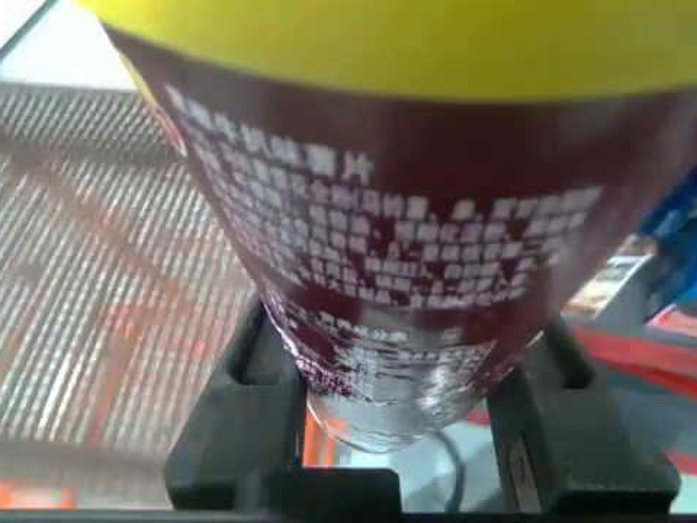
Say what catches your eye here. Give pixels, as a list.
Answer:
- chip can (424,276)

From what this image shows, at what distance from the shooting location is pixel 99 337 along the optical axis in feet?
1.327

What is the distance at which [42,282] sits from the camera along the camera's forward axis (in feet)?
1.403

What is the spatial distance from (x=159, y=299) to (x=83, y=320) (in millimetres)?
65

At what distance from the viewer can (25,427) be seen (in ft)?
1.211

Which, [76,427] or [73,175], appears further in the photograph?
[73,175]

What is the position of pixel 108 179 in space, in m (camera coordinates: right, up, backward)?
(-0.242, 0.083, -0.478)

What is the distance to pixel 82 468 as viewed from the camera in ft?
1.185

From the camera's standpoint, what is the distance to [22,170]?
1.574 ft

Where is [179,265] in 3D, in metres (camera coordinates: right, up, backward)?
(-0.156, -0.003, -0.438)

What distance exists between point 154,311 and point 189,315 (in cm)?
3.1

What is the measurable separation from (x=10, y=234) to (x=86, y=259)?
83mm

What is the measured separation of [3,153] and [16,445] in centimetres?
30.0

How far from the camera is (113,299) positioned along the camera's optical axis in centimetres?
42.1

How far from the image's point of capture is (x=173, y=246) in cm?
44.6

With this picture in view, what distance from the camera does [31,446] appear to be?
14.31 inches
